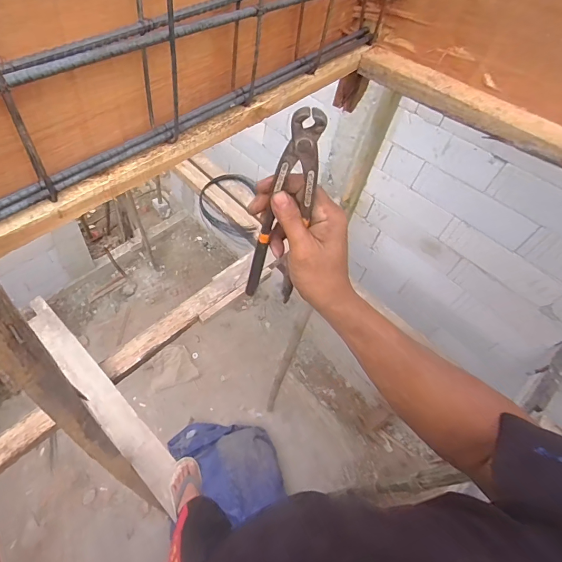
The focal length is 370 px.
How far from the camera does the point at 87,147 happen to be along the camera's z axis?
41.8cm

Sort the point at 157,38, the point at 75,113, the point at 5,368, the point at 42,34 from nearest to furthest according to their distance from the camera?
the point at 42,34
the point at 157,38
the point at 75,113
the point at 5,368

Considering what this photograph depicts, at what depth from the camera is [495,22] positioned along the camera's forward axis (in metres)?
0.578

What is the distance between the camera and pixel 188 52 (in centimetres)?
44.5

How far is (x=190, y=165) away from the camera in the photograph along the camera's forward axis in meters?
2.249

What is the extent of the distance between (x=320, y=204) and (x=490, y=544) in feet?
0.856

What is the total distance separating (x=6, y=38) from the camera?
0.279m

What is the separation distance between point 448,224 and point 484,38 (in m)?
1.682

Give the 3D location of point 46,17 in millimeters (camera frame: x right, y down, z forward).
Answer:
(-218, -245, 291)

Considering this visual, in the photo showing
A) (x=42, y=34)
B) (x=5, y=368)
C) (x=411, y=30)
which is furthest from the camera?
(x=411, y=30)

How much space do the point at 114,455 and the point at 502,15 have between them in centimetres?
146.8

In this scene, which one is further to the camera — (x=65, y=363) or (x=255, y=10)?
(x=65, y=363)

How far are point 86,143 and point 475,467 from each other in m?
0.553

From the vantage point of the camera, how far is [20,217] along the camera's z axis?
0.360 meters

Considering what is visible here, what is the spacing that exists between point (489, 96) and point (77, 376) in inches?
61.39

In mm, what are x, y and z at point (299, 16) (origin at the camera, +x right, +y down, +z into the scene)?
(28, -413, 539)

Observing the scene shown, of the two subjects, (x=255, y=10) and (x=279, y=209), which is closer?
(x=279, y=209)

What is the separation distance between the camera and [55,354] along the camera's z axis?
4.800 ft

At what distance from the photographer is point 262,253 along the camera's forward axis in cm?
40.1

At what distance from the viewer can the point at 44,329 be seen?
1475mm

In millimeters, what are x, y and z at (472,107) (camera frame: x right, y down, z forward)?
(305, -287, 623)

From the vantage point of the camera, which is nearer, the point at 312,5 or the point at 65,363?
the point at 312,5

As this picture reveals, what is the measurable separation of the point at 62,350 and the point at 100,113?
53.45 inches
